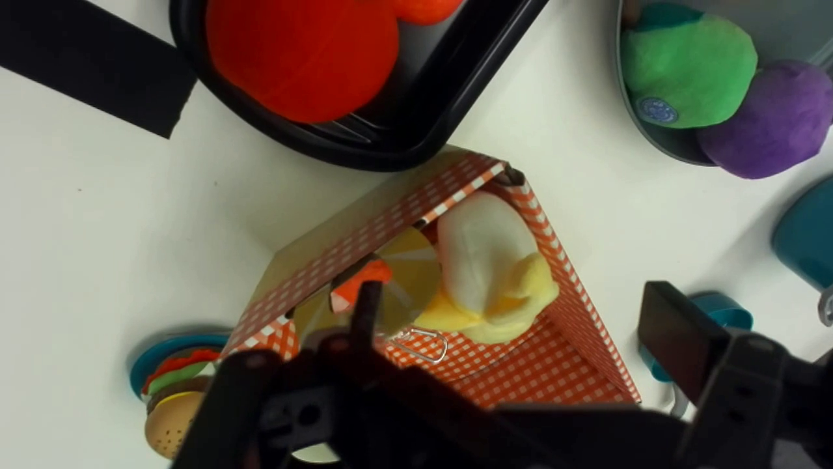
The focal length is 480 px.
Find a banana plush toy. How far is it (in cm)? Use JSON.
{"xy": [498, 287], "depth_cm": 21.1}
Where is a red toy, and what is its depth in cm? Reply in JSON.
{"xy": [304, 53], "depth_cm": 18.5}
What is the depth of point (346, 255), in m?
0.245
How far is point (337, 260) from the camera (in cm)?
24.6
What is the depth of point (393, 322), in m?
0.206
